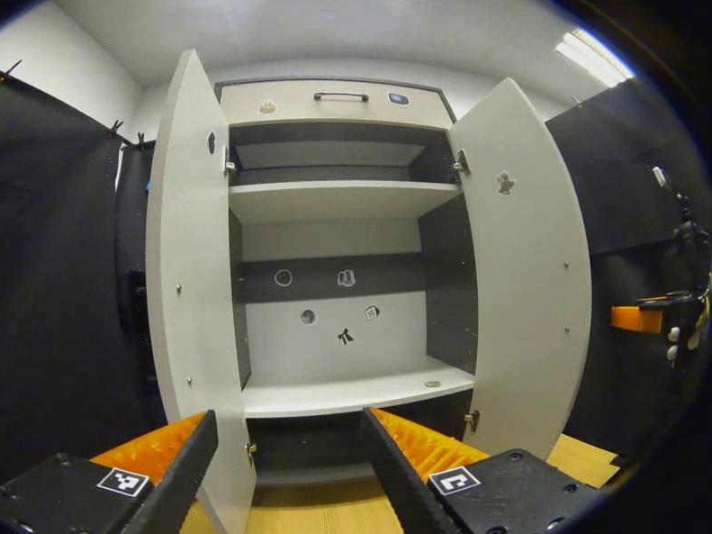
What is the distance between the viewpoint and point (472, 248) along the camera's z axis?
55.7cm

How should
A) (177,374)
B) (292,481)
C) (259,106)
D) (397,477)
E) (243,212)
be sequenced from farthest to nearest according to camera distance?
1. (243,212)
2. (259,106)
3. (292,481)
4. (177,374)
5. (397,477)

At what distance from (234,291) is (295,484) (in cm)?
43.9

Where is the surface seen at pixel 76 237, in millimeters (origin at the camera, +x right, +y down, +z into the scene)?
(-879, -135, 598)

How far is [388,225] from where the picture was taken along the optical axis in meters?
0.778

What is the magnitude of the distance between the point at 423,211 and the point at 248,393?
0.626 metres

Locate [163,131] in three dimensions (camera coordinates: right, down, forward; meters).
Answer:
(-0.165, -0.149, 0.193)

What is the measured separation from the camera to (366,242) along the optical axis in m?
0.754

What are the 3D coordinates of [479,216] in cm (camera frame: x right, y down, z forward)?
(24.4, -11.1, 51.9)

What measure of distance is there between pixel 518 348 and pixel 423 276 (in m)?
0.406

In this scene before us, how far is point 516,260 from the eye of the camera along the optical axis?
42.7cm

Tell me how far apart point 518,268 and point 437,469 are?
0.424 meters

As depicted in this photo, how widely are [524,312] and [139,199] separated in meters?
1.276

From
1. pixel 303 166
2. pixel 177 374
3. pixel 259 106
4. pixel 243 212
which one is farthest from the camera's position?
pixel 303 166

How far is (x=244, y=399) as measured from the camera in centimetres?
44.0

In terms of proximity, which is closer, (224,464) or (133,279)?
(224,464)

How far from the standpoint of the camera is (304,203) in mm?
580

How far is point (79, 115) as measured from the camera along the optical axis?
1.733 ft

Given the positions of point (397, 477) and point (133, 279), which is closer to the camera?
point (397, 477)

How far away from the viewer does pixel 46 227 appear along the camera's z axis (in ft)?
1.515

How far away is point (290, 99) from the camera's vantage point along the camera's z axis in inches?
19.14

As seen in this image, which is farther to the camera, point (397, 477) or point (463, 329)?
point (463, 329)

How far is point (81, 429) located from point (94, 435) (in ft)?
0.206
